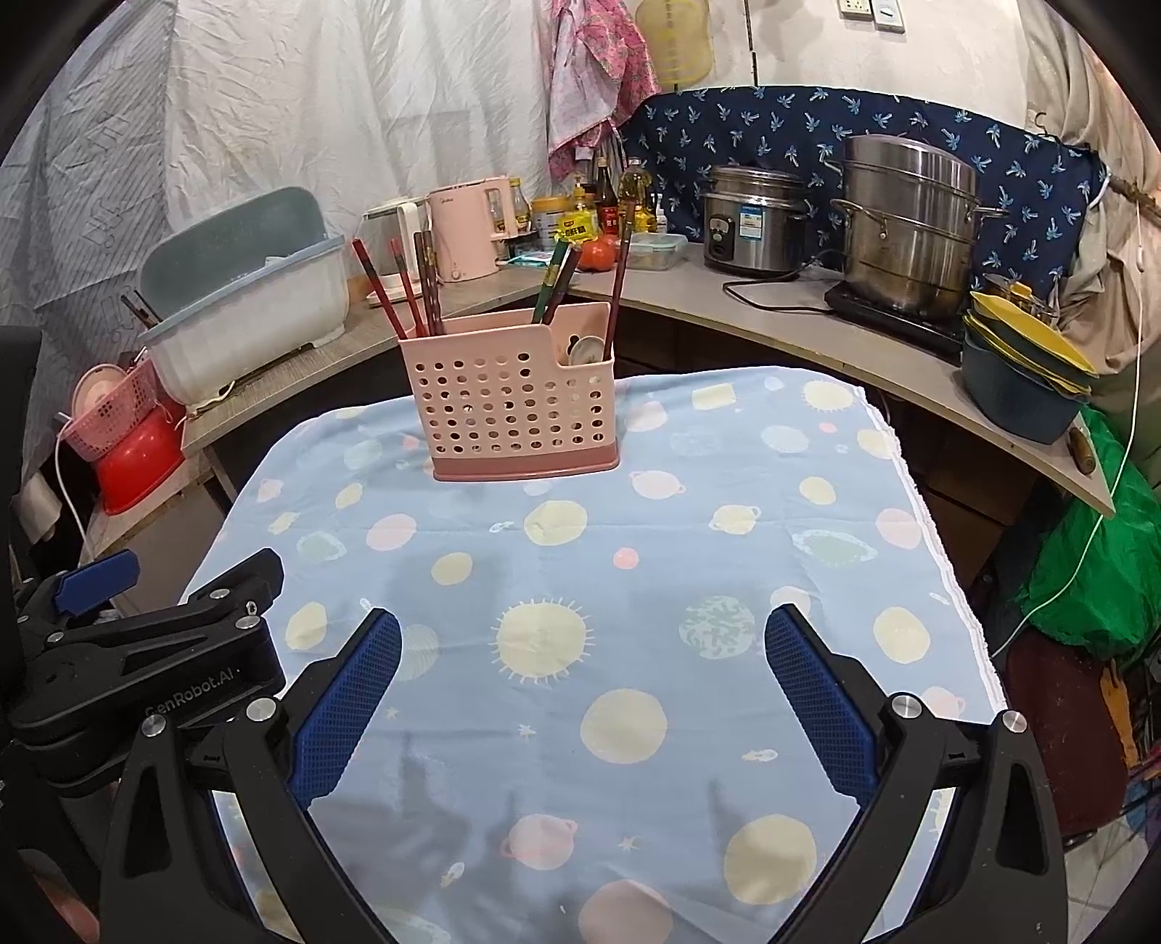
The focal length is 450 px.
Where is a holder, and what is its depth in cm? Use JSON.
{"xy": [501, 407], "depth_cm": 38.4}
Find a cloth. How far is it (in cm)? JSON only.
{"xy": [582, 725], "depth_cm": 24.4}
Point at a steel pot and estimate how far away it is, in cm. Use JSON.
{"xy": [913, 266], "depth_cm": 53.6}
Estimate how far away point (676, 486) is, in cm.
39.3
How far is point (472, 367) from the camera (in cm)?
36.2
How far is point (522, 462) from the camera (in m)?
0.419
